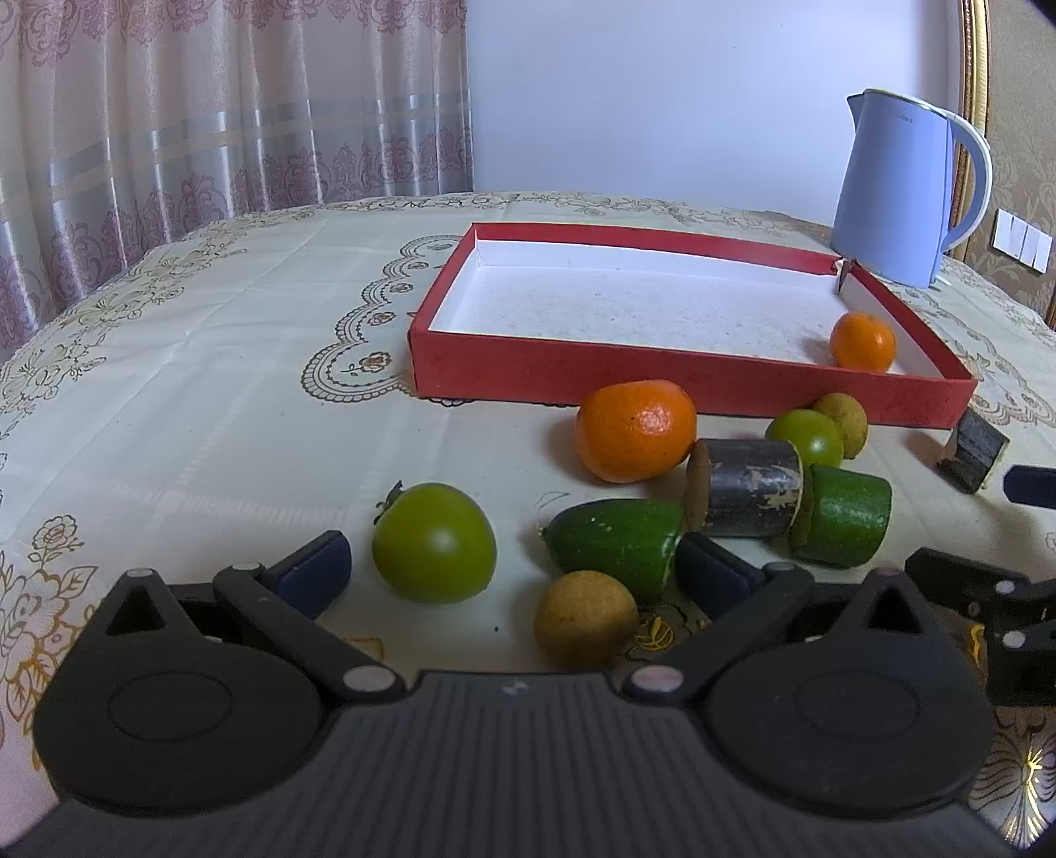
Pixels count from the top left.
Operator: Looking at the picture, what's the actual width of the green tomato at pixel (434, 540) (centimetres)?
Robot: 3.5cm
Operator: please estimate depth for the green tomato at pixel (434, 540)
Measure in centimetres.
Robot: 12.7cm
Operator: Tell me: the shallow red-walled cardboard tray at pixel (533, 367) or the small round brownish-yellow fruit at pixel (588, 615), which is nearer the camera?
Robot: the small round brownish-yellow fruit
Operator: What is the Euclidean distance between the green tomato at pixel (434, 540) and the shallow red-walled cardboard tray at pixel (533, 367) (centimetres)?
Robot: 10.3cm
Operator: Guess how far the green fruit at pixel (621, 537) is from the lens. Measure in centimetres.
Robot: 12.9cm
